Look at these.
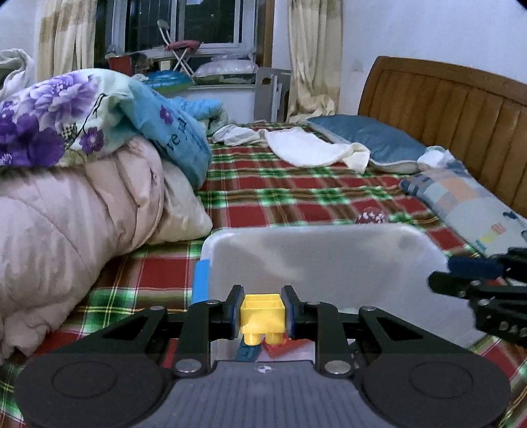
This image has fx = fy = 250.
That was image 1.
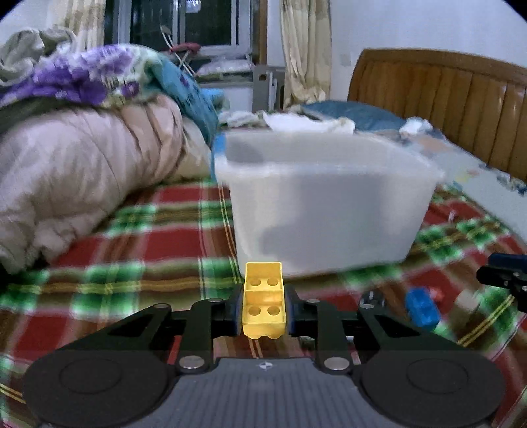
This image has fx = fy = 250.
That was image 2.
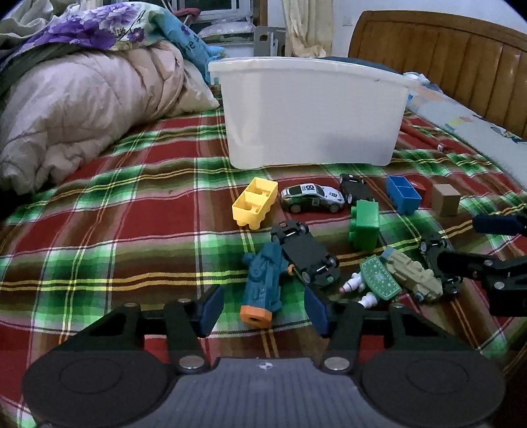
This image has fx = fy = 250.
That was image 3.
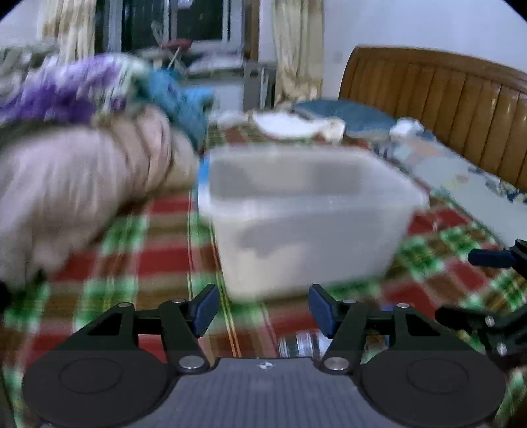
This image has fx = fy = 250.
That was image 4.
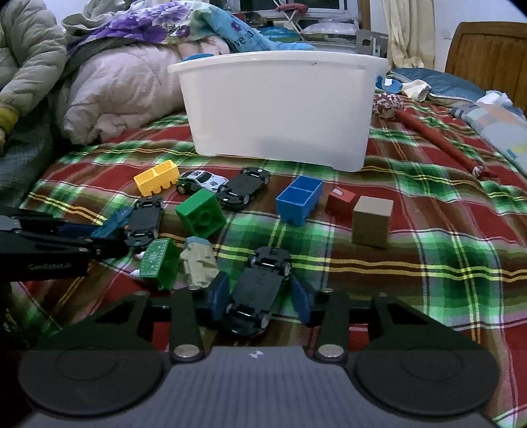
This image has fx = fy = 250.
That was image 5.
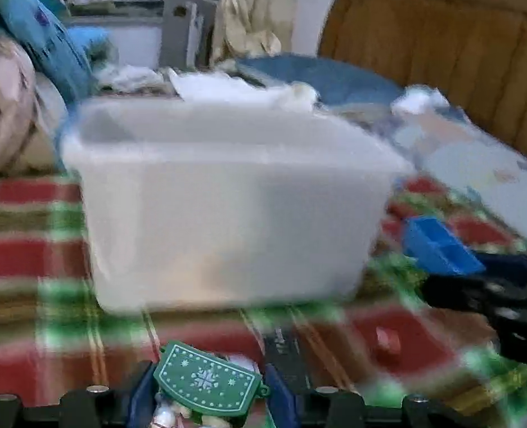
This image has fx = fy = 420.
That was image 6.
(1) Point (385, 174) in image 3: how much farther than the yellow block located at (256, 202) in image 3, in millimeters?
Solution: 94
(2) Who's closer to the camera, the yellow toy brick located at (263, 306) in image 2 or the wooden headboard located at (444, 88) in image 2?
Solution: yellow toy brick
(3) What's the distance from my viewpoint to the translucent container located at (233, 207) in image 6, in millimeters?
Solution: 305
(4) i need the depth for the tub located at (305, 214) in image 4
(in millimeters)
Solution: 237
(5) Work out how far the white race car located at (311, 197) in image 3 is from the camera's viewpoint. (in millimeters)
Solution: 229
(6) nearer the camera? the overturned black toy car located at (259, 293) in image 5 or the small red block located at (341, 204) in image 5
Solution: overturned black toy car
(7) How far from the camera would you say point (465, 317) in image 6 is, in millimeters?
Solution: 388
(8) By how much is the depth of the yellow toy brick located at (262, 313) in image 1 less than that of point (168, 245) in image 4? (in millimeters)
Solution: 269
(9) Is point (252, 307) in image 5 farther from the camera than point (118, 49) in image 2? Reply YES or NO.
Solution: NO.
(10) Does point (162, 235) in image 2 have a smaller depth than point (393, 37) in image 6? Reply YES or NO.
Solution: YES.
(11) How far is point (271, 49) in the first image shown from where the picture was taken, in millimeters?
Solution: 1762
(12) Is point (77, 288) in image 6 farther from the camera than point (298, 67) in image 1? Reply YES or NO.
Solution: NO.
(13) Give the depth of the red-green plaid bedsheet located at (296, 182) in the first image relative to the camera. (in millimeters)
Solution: 737
